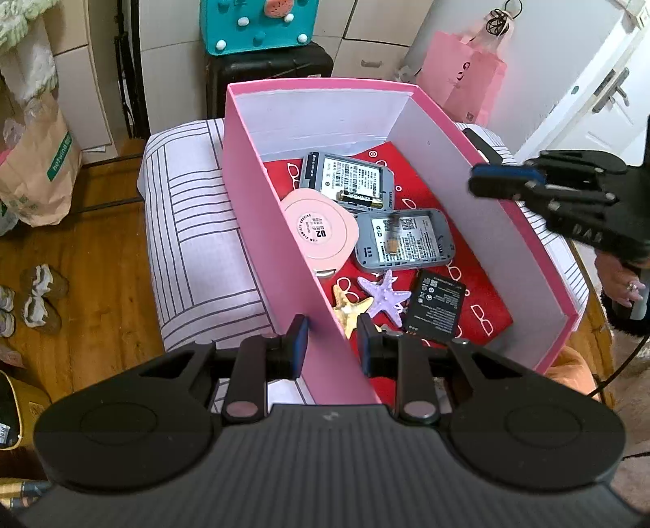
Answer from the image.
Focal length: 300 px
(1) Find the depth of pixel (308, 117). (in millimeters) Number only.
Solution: 271
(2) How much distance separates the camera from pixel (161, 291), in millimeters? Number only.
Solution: 241
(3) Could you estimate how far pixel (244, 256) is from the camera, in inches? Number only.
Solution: 10.1
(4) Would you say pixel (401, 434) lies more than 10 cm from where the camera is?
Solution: no
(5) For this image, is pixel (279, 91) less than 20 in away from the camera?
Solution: yes
